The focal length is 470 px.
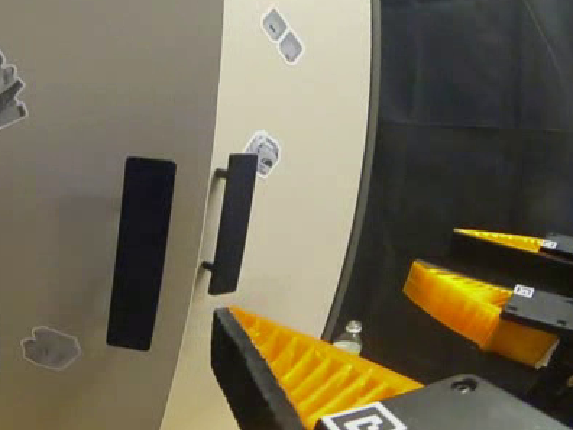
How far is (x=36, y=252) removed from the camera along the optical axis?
29.5cm

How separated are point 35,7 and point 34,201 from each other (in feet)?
0.52

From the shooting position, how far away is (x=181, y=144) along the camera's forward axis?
0.28 metres

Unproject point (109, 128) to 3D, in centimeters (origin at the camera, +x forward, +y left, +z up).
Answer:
(27.5, 11.3, 6.2)

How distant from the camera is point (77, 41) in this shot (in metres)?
0.26

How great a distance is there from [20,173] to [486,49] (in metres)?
1.27

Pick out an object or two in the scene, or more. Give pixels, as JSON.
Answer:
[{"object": "small bottle", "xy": [349, 335]}]

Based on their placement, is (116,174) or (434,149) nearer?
(116,174)

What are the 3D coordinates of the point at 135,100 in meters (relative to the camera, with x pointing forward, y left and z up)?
(0.272, 0.095, 0.082)

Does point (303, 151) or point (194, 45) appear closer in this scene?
point (194, 45)

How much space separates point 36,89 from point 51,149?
0.162ft

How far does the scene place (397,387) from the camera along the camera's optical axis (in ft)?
0.38

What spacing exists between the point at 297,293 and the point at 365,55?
1.079ft

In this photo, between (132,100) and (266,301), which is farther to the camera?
(266,301)

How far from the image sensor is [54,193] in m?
0.28

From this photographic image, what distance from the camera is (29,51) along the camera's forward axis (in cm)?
25.7

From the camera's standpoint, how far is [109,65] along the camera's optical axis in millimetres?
264

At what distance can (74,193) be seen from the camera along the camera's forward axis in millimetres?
285
